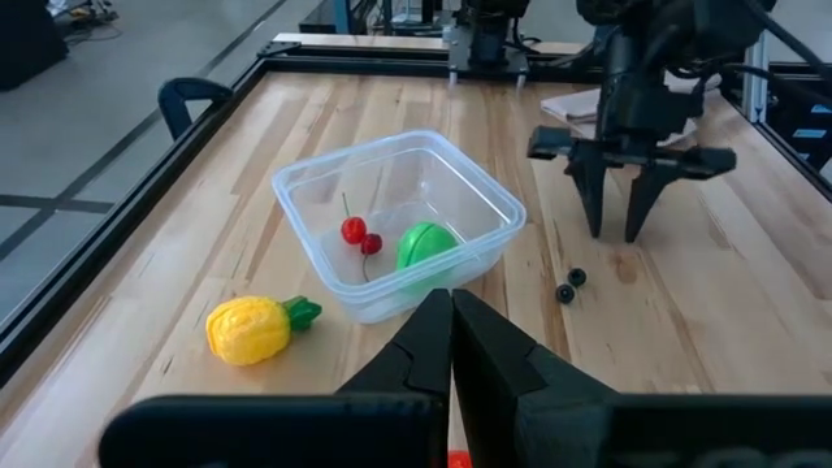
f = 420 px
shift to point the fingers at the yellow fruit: Left 12.6 cm, down 9.9 cm.
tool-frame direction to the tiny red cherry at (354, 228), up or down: Down.
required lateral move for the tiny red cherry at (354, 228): Left.
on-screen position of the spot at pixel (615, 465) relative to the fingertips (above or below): Below.
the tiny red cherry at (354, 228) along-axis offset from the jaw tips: 27.4 cm.
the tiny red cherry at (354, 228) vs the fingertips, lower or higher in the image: Higher.
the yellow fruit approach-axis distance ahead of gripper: 15.6 cm.
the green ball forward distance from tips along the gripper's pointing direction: 22.5 cm.
